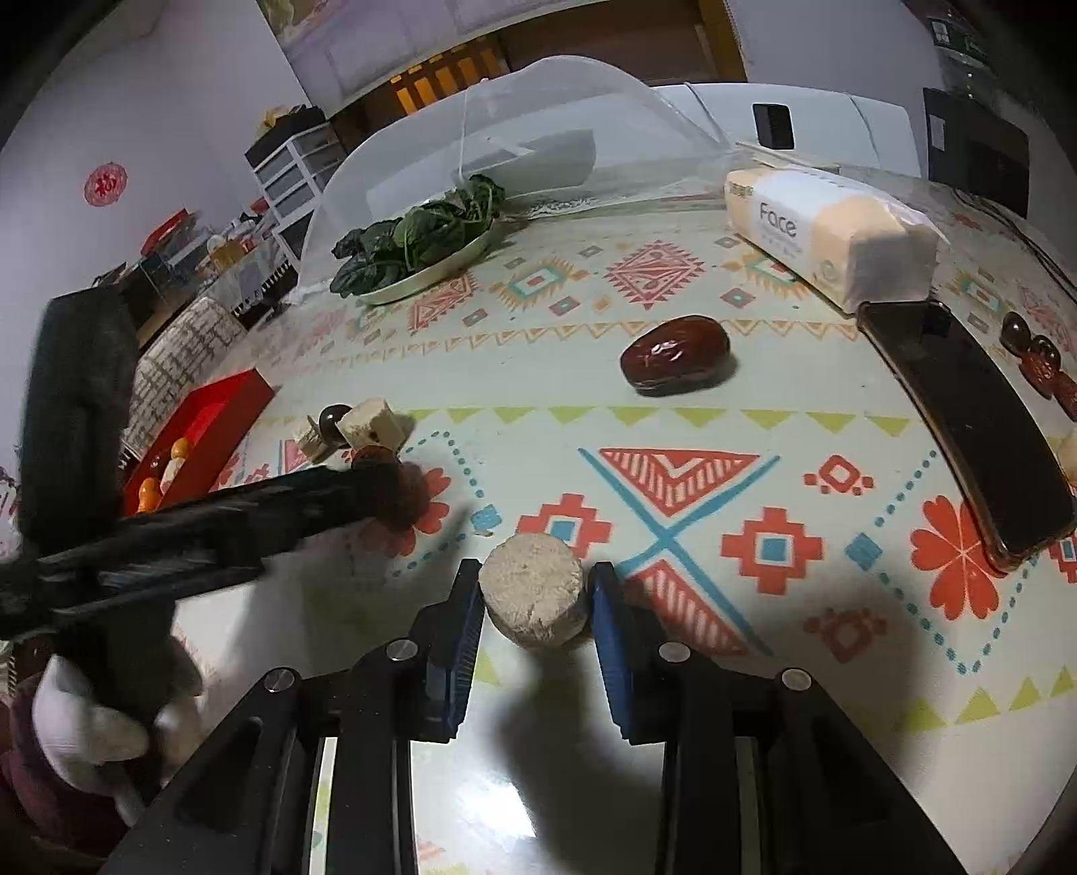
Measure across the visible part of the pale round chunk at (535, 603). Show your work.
Real size ~ 3.3 cm
Opposite edges: (522, 533), (544, 646)
Size in the image = sqrt((544 - 522)**2 + (646 - 533)**2) = 115 px
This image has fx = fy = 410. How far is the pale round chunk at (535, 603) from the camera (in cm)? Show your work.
Distance from the camera = focal length * real size / size in the image = 410 * 3.3 / 115 = 11.8 cm
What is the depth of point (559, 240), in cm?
34.7
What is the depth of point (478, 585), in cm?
10.6
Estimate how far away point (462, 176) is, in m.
0.37
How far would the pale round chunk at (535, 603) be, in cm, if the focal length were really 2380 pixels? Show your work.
Distance from the camera = focal length * real size / size in the image = 2380 * 3.3 / 115 = 68.3 cm
